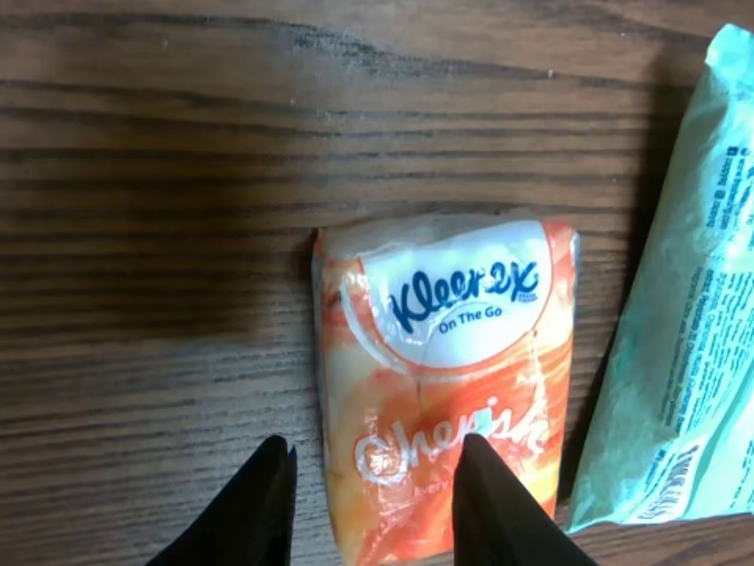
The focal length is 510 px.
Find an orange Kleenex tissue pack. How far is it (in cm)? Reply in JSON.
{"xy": [445, 288], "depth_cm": 9.5}
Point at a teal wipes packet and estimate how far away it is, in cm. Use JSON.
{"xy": [728, 426], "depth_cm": 13.0}
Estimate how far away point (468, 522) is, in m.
0.08
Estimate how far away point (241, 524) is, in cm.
6.3
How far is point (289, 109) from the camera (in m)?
0.10
